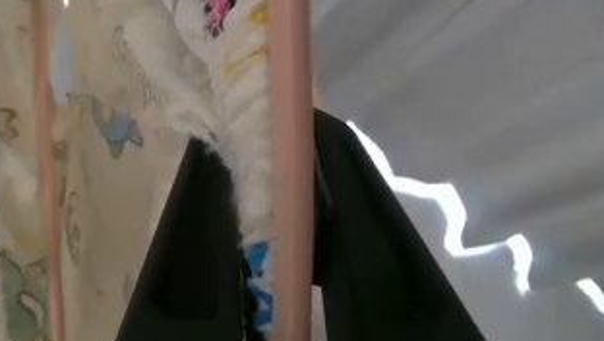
In the comparison between pixel (337, 26) and pixel (570, 285), the closer to the camera is pixel (337, 26).
The camera sees pixel (444, 76) at a depth of one hundred nine centimetres.
Pixel (399, 66) sits one hundred nine centimetres from the camera.
From the viewpoint of this photo, pixel (384, 49) is one hundred six centimetres away.
Between pixel (568, 262) and pixel (469, 167), the greater distance from the camera belongs to pixel (568, 262).
